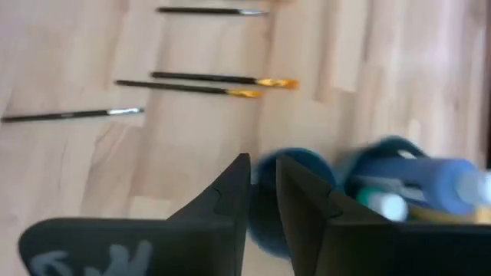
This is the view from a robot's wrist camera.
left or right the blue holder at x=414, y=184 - Right.
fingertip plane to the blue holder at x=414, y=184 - 10.3 cm.
